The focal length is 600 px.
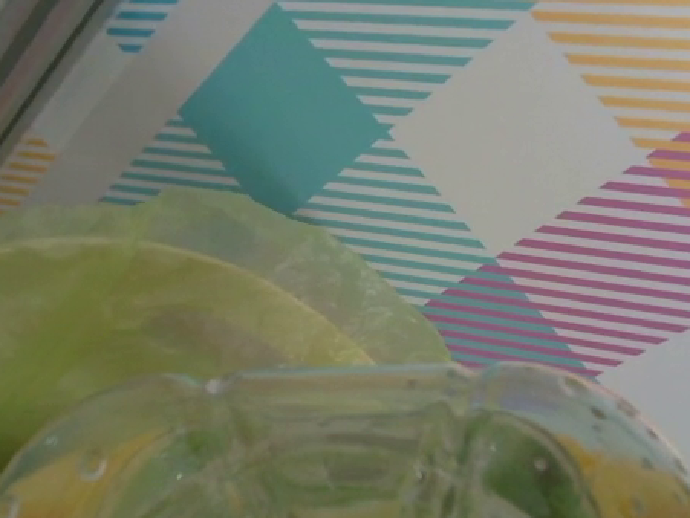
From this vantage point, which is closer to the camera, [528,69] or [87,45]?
[528,69]

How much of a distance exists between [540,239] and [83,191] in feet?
0.916

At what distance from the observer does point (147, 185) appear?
36.5 centimetres

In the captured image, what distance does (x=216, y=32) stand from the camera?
0.315m

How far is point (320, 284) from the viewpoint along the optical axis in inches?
9.26

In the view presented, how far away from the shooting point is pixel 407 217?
0.326 metres

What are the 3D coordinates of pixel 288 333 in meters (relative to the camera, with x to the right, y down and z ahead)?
(-0.023, 0.030, 0.243)

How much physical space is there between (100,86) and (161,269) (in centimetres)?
19.6

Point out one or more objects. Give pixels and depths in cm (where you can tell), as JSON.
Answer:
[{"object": "clear bottle", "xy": [348, 482]}, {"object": "liner", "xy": [89, 315], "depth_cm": 20.4}]

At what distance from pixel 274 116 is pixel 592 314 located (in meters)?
0.199

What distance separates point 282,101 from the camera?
320mm

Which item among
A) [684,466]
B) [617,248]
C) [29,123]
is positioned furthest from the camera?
[29,123]

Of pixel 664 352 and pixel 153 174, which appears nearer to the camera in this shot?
pixel 664 352

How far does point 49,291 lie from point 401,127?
7.49 inches

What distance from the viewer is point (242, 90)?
12.73 inches

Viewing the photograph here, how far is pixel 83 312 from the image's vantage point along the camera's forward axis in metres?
0.201

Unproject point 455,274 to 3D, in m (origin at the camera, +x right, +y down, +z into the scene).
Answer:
(0.060, 0.008, 0.331)

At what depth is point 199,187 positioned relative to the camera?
13.99 inches
